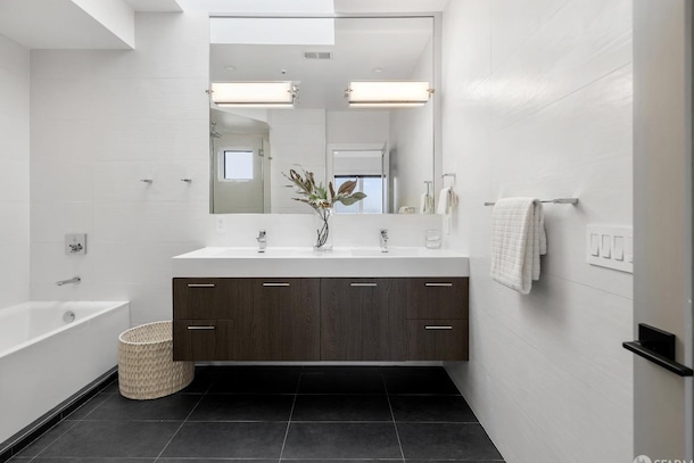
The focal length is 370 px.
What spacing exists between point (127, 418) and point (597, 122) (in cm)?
246

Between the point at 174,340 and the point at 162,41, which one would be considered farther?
the point at 162,41

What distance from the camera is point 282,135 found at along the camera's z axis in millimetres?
2610

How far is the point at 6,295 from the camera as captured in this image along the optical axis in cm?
243

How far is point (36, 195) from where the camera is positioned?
8.47 feet

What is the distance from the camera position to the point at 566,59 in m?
1.15

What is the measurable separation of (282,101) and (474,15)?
130 centimetres

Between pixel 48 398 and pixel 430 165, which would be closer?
pixel 48 398

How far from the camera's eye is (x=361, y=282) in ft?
6.68

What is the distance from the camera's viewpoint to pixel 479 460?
1.64 m

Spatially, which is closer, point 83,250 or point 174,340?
point 174,340

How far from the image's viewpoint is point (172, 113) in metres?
2.58

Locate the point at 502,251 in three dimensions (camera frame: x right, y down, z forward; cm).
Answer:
(59, 8, 140)

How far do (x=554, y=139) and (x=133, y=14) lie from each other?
2801mm

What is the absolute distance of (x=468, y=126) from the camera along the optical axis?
2.04 meters

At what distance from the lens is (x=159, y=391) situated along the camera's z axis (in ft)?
7.22

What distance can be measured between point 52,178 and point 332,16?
2.26 m

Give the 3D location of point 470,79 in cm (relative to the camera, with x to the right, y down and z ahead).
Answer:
(66, -82, 199)

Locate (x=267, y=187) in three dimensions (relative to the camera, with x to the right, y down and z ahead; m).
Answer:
(-0.56, -0.31, 2.63)

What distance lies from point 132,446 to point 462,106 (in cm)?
243

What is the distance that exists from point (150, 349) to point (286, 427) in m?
0.93
